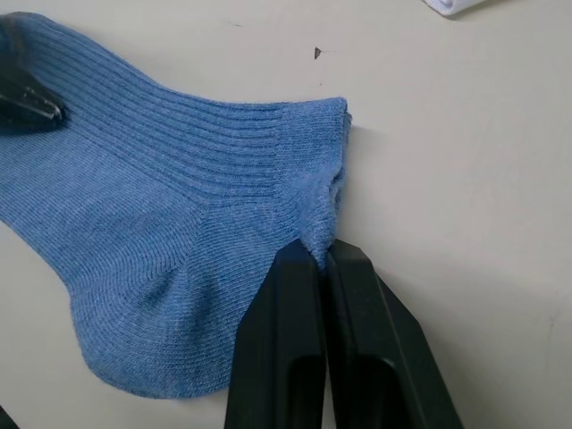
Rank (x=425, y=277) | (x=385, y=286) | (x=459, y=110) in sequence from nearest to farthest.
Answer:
(x=385, y=286), (x=425, y=277), (x=459, y=110)

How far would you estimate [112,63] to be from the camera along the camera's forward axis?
0.488 feet

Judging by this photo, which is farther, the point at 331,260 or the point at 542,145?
the point at 542,145

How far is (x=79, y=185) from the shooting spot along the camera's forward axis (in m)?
0.126

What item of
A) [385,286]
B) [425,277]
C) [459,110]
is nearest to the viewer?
[385,286]

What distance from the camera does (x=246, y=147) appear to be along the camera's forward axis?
11.6 cm

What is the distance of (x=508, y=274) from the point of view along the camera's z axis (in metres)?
0.093

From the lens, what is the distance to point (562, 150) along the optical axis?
0.107 m

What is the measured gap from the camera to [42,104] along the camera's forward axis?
5.57 inches

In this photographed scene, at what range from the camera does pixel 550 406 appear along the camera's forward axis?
3.12 inches

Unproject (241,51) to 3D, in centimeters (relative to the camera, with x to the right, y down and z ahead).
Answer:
(-1.9, -7.0, 15.0)

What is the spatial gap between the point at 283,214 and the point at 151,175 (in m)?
0.053

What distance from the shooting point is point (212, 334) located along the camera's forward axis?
0.089m

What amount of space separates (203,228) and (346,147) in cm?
5.2

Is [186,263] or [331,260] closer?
[331,260]

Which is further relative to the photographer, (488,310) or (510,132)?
(510,132)

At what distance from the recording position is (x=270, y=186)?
0.361 ft

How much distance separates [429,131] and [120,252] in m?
0.107

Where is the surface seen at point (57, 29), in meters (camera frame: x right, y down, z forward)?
(-0.104, -0.084, 0.158)

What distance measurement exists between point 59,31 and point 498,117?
186 mm

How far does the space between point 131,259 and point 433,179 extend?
0.312 feet

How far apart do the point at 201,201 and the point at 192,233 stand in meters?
0.012

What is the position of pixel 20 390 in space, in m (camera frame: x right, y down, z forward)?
(-0.074, 0.049, 0.096)
